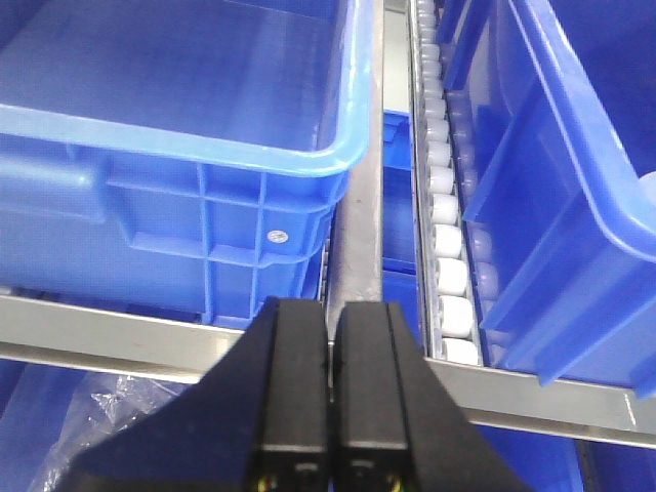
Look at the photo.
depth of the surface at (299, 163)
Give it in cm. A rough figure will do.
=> About 21cm.
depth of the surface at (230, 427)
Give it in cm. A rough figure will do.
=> About 7cm.
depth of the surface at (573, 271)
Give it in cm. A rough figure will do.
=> About 26cm.
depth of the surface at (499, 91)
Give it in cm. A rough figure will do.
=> About 39cm.
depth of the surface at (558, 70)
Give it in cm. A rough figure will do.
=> About 27cm.
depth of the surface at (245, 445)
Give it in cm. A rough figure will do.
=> About 7cm.
